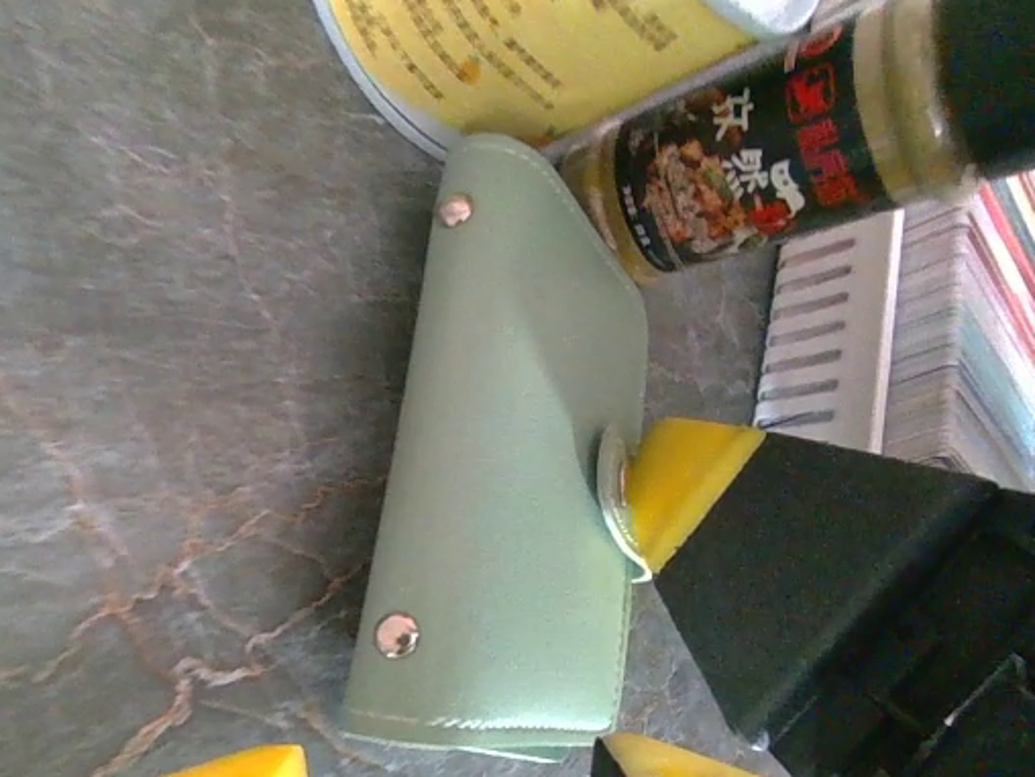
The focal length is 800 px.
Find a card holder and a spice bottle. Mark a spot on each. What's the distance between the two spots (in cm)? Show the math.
Card holder: pixel (496, 612), depth ≈ 13.6 cm
Spice bottle: pixel (934, 92), depth ≈ 13.2 cm
Offset across the image ≈ 11.3 cm
Depth offset = 13.6 - 13.2 = 0.4 cm
Straight-line distance = sqrt(offset across the image^2 + depth offset^2) = sqrt(11.3^2 + 0.4^2) = 11.3 cm
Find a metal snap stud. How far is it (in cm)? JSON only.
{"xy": [396, 633], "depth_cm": 12.6}
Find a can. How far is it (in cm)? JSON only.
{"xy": [532, 68], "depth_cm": 13.4}
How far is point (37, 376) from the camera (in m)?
0.108
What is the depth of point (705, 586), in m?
0.148
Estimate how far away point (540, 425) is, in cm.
14.6
